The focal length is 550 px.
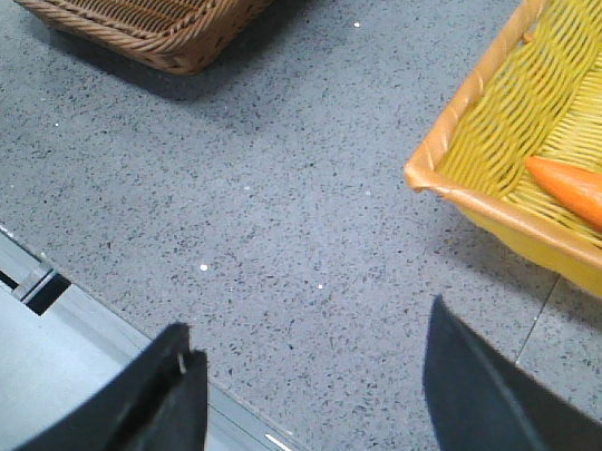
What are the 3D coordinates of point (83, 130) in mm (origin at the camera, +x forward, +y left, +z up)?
(411, 163, 71)

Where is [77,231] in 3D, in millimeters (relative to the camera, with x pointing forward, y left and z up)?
(361, 146, -4)

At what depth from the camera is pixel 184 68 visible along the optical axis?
410mm

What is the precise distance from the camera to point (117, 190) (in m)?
0.376

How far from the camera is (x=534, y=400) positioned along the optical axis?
80 millimetres

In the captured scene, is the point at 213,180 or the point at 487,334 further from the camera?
the point at 213,180

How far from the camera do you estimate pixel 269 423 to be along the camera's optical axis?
0.925ft

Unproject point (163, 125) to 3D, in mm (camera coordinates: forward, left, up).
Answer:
(405, 102, 74)

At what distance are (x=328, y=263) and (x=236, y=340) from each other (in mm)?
69

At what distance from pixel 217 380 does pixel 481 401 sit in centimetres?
23.1

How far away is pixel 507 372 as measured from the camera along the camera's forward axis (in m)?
0.088

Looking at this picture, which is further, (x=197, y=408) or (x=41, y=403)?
(x=41, y=403)

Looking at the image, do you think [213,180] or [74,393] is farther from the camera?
[74,393]

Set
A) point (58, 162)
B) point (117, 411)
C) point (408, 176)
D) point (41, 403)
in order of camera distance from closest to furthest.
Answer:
point (117, 411) < point (408, 176) < point (58, 162) < point (41, 403)

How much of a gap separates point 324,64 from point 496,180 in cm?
17.7

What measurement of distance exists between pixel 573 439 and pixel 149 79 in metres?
0.420

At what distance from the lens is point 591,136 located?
34.0 centimetres

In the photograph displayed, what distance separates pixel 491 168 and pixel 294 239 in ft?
0.397

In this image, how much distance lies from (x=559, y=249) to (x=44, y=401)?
1.179m

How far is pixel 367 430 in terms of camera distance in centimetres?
27.5

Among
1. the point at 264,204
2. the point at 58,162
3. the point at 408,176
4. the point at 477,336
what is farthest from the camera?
the point at 58,162

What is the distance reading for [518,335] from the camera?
29.1 centimetres

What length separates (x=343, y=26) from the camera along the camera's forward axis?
443mm
